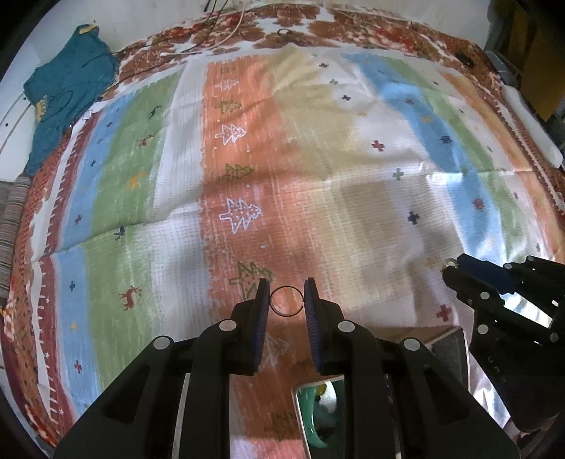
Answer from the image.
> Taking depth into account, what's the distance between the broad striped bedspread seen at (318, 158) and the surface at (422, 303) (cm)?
20.2
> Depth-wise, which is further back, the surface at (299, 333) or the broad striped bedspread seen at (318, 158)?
broad striped bedspread seen at (318, 158)
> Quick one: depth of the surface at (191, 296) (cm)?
18.7
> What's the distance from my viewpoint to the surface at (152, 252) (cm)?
20.1
